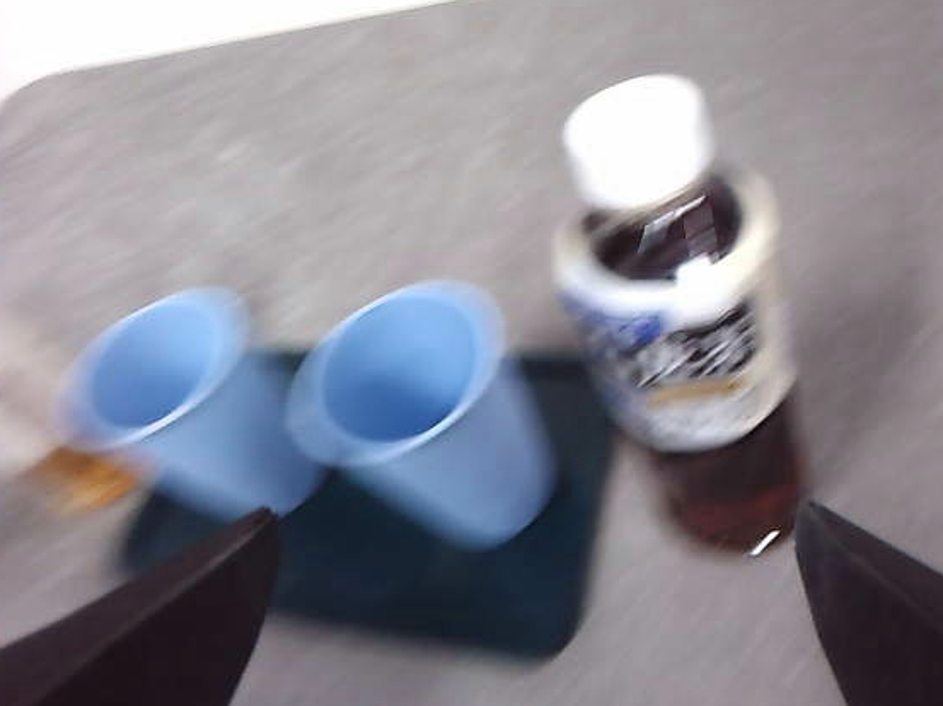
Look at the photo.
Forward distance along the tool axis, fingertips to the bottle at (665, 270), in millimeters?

92 millimeters in the pointing direction.

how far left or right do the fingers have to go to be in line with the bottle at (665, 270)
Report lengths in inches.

Roughly 1.3 inches right for the bottle at (665, 270).

